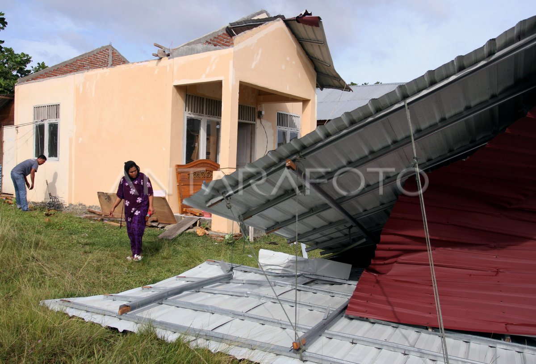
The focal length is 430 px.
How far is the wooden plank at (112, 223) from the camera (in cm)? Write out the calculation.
Opposite edges: (104, 221), (119, 225)
True span ≈ 37.5 cm
Span in pixels = √((119 − 104)² + (225 − 221)²) = 16 px
Depth = focal length × true span / span in pixels = 430 × 37.5 / 16 = 1007.8 cm
